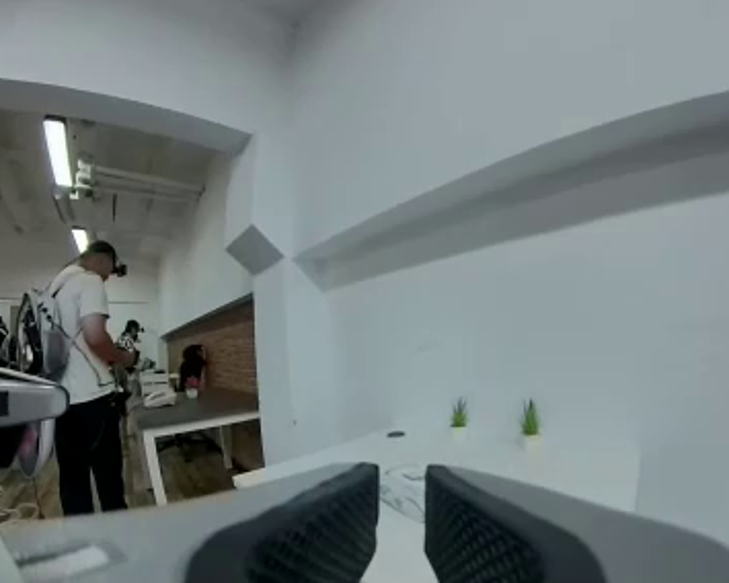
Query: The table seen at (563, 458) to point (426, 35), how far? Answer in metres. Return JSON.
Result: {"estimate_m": 1.37}
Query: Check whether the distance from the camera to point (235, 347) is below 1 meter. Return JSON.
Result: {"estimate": false}
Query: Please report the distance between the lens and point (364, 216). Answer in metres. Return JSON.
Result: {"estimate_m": 1.06}
